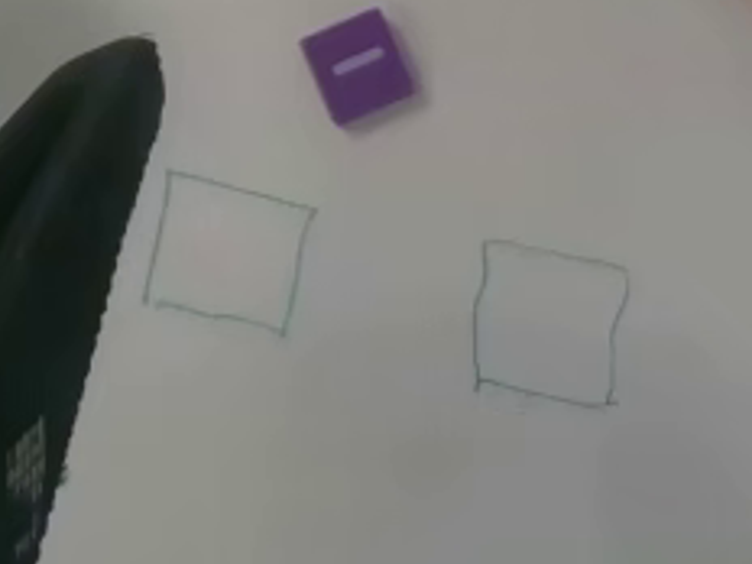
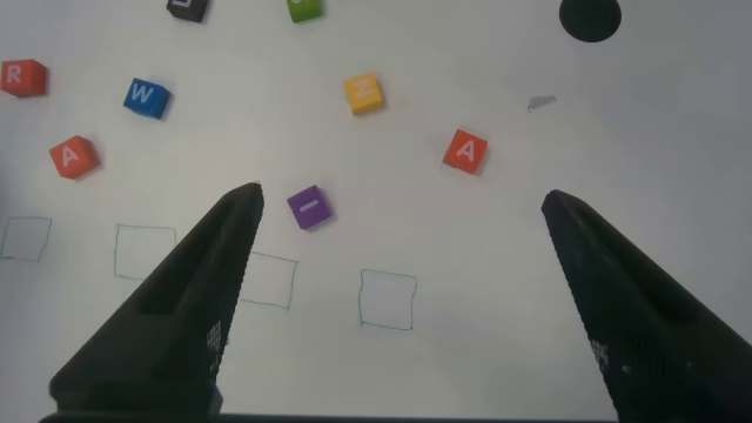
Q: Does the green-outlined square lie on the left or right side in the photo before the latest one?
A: Left.
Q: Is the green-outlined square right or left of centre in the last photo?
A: Left.
